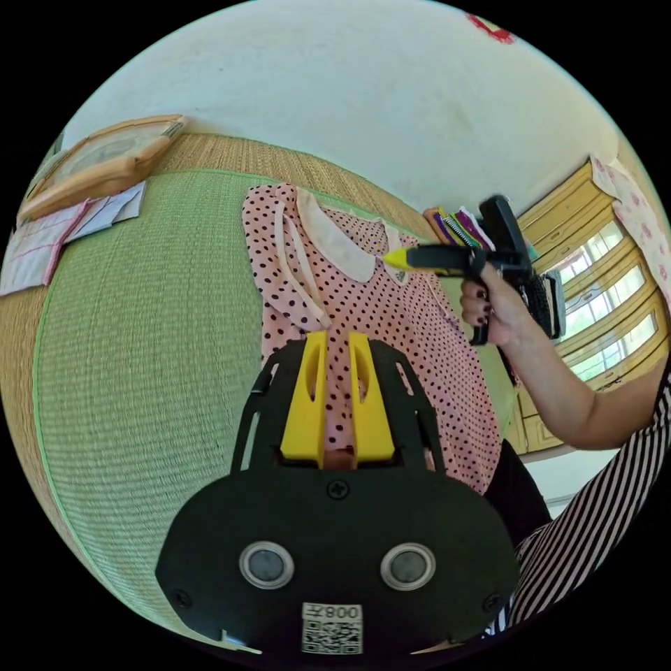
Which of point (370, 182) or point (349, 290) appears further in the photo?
point (370, 182)

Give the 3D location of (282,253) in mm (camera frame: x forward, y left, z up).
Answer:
(281, 86, 138)

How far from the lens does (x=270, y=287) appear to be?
0.825 feet

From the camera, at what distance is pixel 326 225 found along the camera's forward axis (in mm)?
360

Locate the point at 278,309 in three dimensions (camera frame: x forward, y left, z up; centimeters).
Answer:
(24.7, 7.7, 4.3)

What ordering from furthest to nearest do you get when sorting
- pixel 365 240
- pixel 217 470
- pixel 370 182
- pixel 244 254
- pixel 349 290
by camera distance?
pixel 370 182 > pixel 365 240 > pixel 349 290 > pixel 244 254 > pixel 217 470

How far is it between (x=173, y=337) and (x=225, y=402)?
0.300 ft

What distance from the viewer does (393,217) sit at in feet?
2.12

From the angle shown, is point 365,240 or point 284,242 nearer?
point 284,242

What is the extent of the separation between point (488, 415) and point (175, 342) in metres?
0.66

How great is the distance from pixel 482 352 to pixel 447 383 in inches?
14.00

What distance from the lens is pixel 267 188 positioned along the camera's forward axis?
29.8 cm

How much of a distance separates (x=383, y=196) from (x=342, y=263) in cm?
62.5

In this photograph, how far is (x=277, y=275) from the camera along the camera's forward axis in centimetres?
26.5

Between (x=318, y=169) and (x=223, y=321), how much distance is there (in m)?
0.63

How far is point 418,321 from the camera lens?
42.0 centimetres

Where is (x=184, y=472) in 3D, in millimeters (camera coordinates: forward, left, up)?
(128, 146, -124)

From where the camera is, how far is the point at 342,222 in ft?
1.37

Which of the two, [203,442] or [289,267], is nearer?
[203,442]

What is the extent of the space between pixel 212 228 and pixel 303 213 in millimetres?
183

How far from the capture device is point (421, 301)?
0.46m

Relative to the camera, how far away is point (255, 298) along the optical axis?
0.791 ft

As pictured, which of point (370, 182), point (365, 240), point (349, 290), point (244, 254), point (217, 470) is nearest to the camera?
point (217, 470)
